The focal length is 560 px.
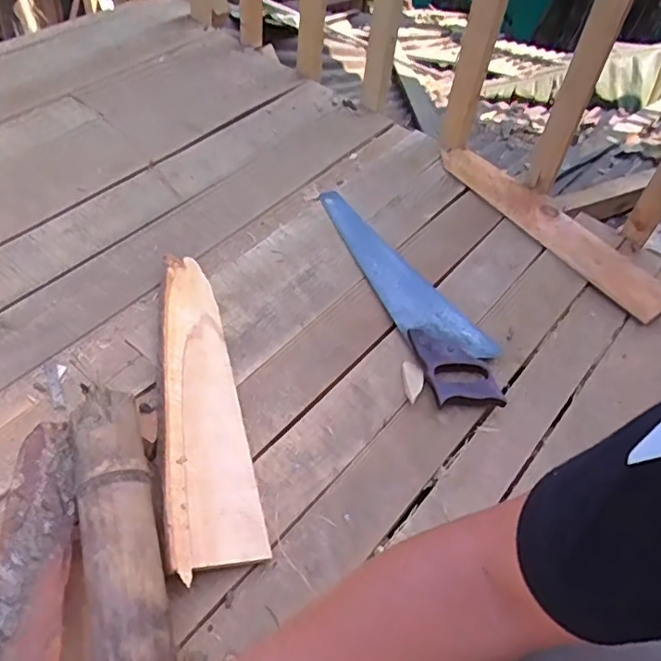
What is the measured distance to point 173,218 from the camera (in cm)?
100.0

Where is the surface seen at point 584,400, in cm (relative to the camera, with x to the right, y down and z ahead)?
(37.0, 10.2, 82.0)

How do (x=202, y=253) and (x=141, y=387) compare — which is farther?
(x=202, y=253)

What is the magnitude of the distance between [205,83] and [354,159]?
0.414m

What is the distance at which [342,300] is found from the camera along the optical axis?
89.7 centimetres

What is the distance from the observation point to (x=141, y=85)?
4.103ft

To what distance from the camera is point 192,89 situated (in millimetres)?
1245

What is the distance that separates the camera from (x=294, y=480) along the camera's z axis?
703 mm

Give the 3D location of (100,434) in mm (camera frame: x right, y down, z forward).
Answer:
(-232, 105, 569)

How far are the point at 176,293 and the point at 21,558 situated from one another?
1.406 feet

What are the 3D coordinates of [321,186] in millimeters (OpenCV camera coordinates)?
(-17, -273, 1071)

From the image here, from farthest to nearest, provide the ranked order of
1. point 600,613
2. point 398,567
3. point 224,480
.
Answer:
1. point 224,480
2. point 398,567
3. point 600,613

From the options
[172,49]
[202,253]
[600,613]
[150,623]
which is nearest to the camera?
[600,613]

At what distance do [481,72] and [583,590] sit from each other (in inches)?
40.44

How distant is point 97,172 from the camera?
1055 mm

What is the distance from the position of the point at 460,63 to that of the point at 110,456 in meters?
0.996

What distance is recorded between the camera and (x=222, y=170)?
1092 mm

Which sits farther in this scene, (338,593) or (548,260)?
(548,260)

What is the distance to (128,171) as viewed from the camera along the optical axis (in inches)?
41.55

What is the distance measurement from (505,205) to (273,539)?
0.717m

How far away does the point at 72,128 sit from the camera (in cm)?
116.2

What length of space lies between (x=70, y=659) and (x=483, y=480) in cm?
49.6

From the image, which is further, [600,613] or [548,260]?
[548,260]
